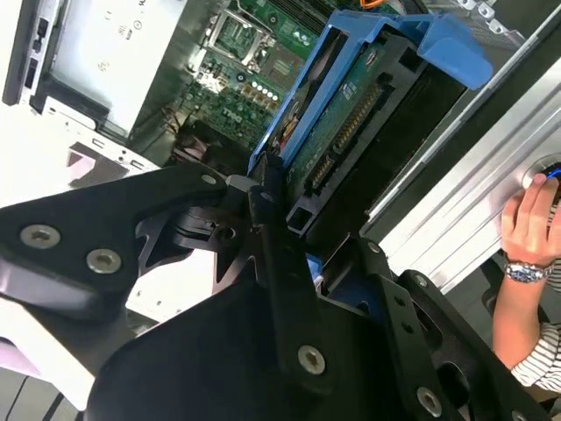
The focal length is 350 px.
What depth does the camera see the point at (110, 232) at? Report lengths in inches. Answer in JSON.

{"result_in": 2.9}

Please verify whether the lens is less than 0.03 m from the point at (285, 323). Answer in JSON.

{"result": false}

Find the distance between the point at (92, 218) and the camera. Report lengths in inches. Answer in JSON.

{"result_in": 3.0}

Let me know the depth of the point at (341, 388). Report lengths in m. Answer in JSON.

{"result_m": 0.066}

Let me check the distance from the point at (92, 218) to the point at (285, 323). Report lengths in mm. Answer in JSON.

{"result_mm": 47}

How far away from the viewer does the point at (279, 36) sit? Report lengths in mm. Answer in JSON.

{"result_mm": 399}

